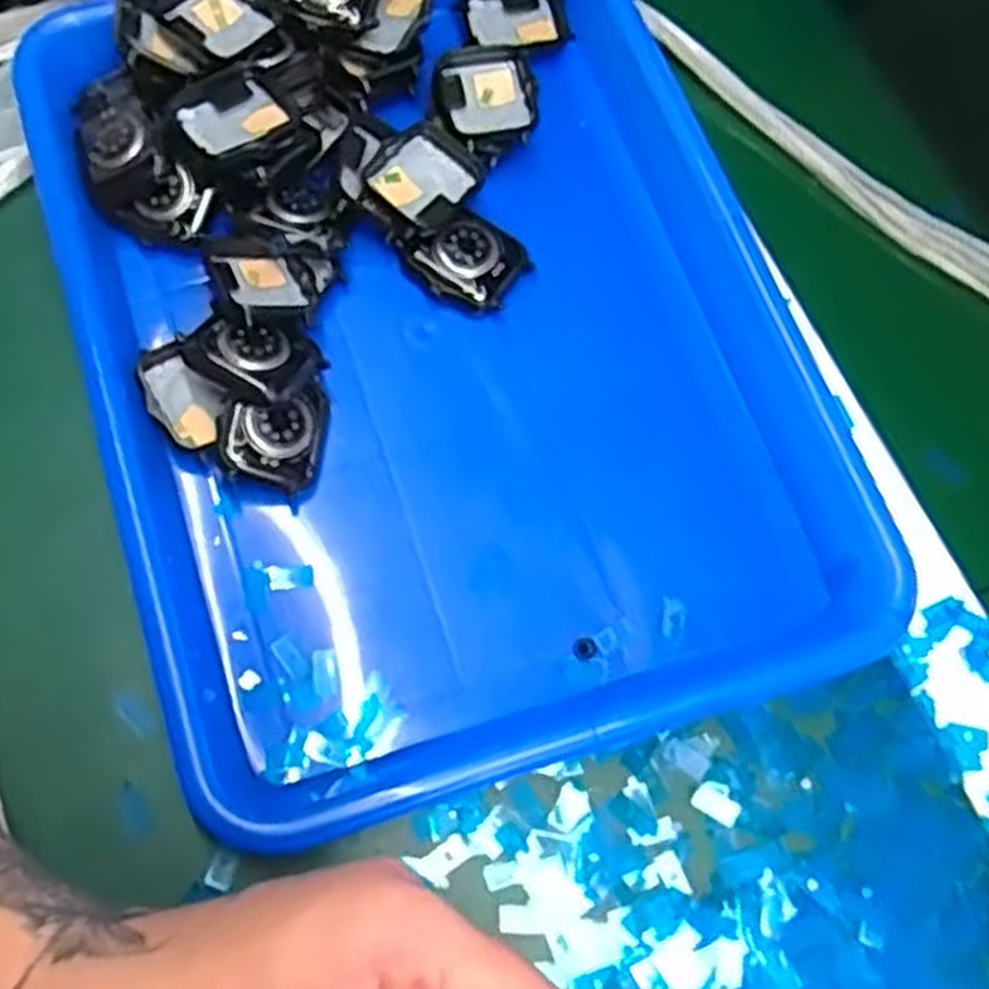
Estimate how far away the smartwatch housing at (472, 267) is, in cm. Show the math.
Edges: (413, 233), (500, 307)
Real size ≈ 4.3 cm
Size in the image = sqrt((500 - 413)^2 + (307 - 233)^2) = 114 px
Focal length ≈ 1010 px
Distance = focal length * real size / size in the image = 1010 * 4.3 / 114 = 38.1 cm
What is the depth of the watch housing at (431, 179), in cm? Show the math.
Edges: (459, 143), (392, 220)
Real size ≈ 3.9 cm
Size in the image = sqrt((459 - 392)^2 + (220 - 143)^2) = 102 px
Distance = focal length * real size / size in the image = 1010 * 3.9 / 102 = 38.6 cm
